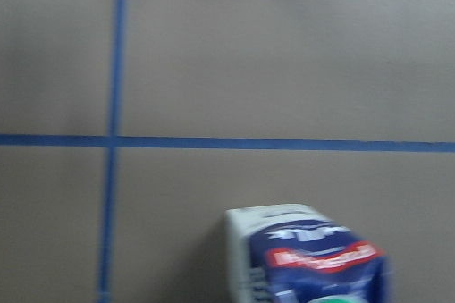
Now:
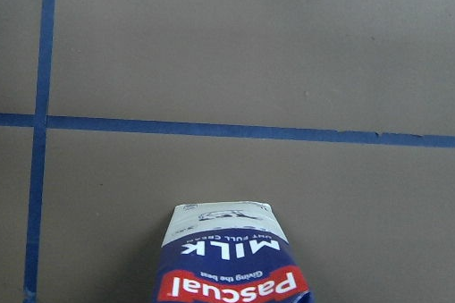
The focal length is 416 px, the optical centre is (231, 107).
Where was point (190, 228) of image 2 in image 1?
[263, 222]
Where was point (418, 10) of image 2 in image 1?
[425, 38]
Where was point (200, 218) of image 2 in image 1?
[265, 216]
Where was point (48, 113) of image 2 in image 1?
[118, 134]
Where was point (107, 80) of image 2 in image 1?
[168, 104]
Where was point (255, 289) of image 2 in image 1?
[337, 258]
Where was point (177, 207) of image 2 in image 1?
[230, 211]
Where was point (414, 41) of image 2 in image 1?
[423, 64]
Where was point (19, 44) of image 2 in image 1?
[91, 75]
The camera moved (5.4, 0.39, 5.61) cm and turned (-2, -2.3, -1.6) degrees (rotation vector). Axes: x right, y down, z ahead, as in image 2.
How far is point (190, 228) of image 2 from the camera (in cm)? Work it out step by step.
In image 1: (263, 222)
Lens distortion: small
Corrected for the turn = (263, 222) rotated by (2, 2.3, 1.6) degrees = (276, 208)
Parallax in x = 276 - 190 = 86 px
Pixels from centre = 276 - 231 = 45 px
Depth = (focal length * move right - pixels from centre * move ahead) / parallax = (416 * 5.4 - 45 * 5.61) / 86 = (2246.4 - 252.45) / 86 = 1993.95 / 86 = 23.2 cm
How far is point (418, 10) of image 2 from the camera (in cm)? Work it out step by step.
In image 1: (425, 38)
Lens distortion: small
Corrected for the turn = (425, 38) rotated by (2, 2.3, 1.6) degrees = (449, 27)
Parallax in x = 449 - 418 = 31 px
Pixels from centre = 449 - 231 = 218 px
Depth = (focal length * move right - pixels from centre * move ahead) / parallax = (416 * 5.4 - 218 * 5.61) / 31 = (2246.4 - 1222.98) / 31 = 1023.42 / 31 = 33.0 cm
